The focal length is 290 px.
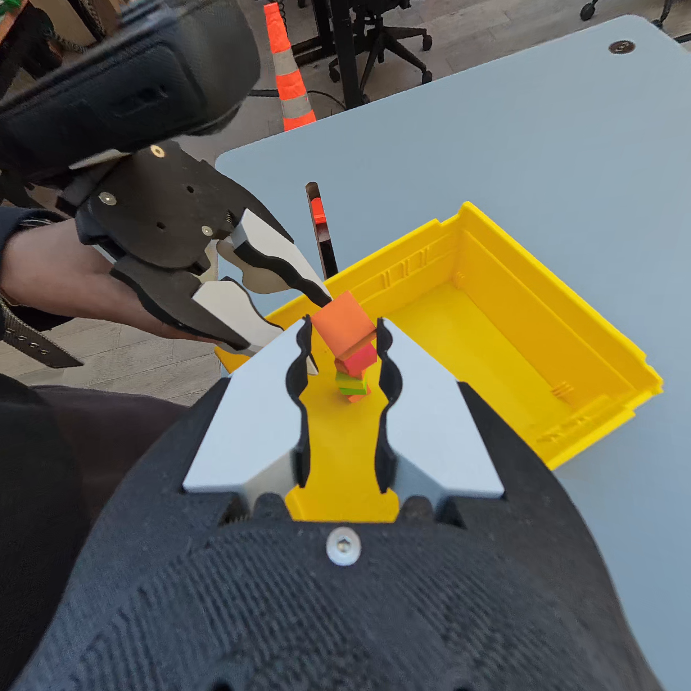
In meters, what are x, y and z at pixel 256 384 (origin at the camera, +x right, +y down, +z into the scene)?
(-0.028, 0.012, 0.091)

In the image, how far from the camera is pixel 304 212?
1.497 feet

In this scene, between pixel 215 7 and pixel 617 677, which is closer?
pixel 617 677

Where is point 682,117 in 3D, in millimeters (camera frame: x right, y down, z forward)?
(450, -304, 387)

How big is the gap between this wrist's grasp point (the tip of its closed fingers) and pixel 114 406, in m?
0.276

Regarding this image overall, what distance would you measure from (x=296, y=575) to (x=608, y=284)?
424mm

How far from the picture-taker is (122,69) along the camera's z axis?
0.081m

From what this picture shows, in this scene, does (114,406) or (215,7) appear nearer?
(215,7)

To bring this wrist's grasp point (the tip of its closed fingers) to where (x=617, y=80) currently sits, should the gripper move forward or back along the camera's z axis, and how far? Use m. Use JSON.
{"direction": "forward", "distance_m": 0.282}

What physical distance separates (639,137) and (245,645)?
624mm

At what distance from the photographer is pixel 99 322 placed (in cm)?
152.8

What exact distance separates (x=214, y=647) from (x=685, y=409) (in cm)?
40.4

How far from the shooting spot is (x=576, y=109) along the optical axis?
0.428m

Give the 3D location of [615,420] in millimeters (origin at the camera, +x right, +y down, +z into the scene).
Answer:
(177, 49, 190)

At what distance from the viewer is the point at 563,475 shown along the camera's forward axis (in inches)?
10.54

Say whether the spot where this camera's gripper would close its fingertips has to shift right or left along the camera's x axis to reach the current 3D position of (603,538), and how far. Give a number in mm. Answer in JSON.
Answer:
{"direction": "right", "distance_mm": 219}

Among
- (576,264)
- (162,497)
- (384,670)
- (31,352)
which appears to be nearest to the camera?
(384,670)

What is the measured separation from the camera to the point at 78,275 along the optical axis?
0.159 meters

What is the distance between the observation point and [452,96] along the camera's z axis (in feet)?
1.610

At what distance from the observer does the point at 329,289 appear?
0.279 meters

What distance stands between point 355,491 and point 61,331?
1.992 m

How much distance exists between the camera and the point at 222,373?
1.233 ft

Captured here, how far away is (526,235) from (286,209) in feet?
1.141

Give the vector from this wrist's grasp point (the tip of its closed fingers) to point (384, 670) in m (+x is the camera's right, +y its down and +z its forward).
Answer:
(0.005, 0.057, -0.115)

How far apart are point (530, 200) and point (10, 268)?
507 mm

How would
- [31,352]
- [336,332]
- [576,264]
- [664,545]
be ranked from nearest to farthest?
1. [336,332]
2. [31,352]
3. [664,545]
4. [576,264]

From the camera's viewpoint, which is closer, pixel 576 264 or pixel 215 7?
pixel 215 7
